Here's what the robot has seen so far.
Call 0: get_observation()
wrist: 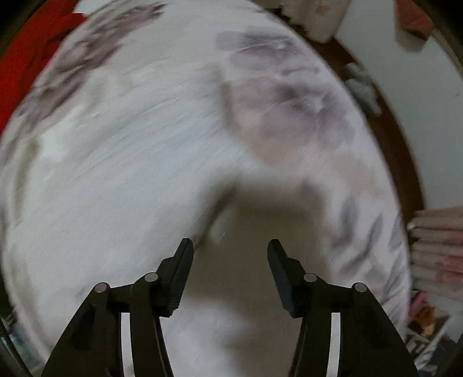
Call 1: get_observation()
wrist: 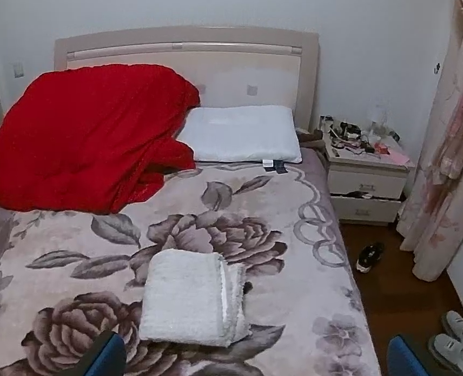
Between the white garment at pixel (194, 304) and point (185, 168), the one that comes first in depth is the white garment at pixel (194, 304).
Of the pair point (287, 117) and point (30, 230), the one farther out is point (287, 117).
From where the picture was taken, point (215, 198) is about 126.2 centimeters away.
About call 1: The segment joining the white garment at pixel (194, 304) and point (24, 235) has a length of 76.8 centimeters.
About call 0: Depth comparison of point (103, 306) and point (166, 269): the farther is point (166, 269).
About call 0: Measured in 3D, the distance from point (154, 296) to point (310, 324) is 6.5 centimeters.
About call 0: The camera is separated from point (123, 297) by 6.1 centimeters.
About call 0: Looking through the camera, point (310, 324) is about 4.6 centimeters away.
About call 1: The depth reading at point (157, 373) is 67.1 centimeters.
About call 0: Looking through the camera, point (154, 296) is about 6.5 centimeters away.
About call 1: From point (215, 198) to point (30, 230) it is 73.4 centimeters.
